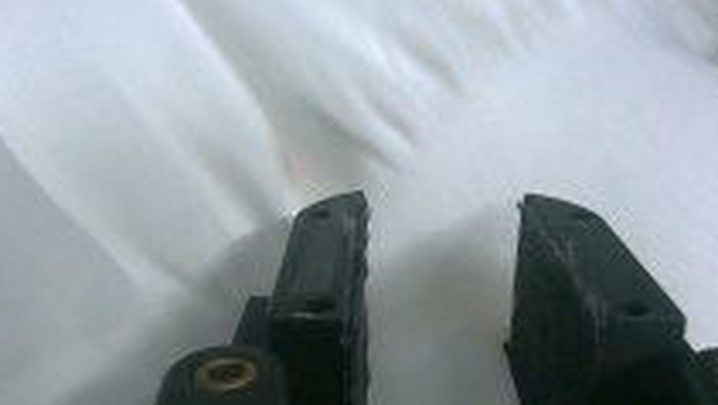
<question>Has the spot at [505, 175] got more than 0.36 metres of space between it and the camera? Answer yes or no.</question>
<answer>no</answer>
<question>What depth does the camera see the spot at [600, 325] at (metres)? No need to be exact.</question>
<answer>0.08</answer>
<question>If I'm looking through this camera, how far away is the spot at [590, 239] (metres)? No need to be exact.</question>
<answer>0.11</answer>
<question>Give me the range from the camera to the spot at [103, 195]. (in metres) No need to be exact.</question>
<answer>0.17</answer>
